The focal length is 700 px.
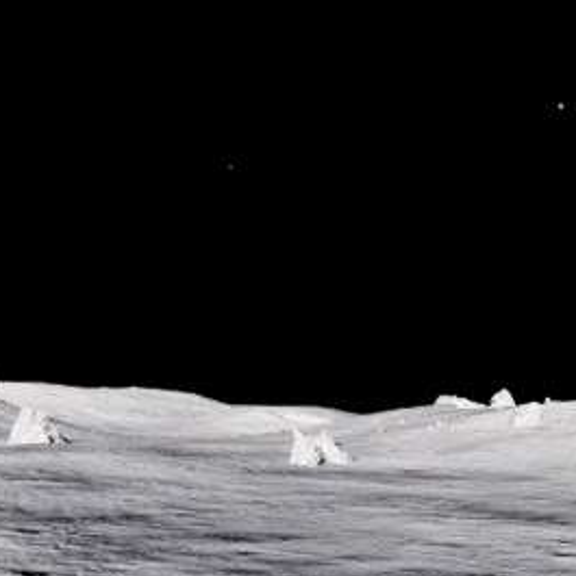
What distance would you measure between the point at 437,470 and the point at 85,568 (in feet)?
145

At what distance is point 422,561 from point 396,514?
12072 mm

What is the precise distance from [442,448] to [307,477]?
23207 mm

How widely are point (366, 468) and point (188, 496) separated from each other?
25.8m

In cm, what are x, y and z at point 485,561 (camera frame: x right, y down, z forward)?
(631, 895, 2062)

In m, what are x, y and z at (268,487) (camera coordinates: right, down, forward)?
(-1.16, 13.04, 43.88)

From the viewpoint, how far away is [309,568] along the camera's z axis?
19.4 meters

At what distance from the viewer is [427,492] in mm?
43100

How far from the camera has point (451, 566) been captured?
19840mm

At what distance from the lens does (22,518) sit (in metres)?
28.9

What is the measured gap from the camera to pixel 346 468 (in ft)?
197

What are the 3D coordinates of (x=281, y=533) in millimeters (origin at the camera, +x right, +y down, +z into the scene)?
(-248, 9677, 26307)

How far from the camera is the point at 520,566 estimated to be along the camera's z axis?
784 inches

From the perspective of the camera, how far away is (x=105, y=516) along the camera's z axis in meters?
30.2

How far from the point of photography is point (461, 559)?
21.0 m

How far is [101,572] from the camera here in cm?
1866

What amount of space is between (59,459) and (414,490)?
28.2m

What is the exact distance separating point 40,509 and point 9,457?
27899 millimetres
